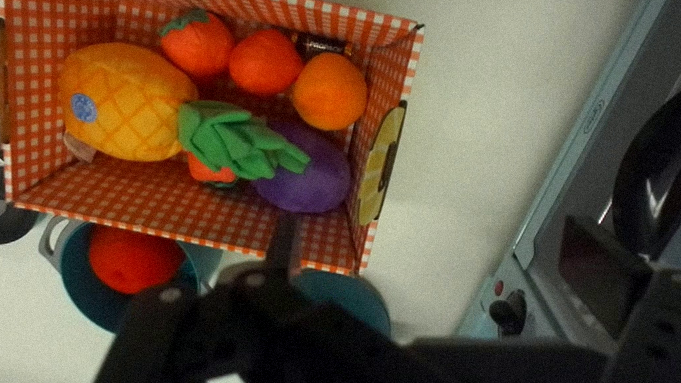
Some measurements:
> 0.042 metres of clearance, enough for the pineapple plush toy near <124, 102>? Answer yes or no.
no
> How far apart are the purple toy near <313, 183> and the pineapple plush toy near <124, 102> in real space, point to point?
0.14 metres
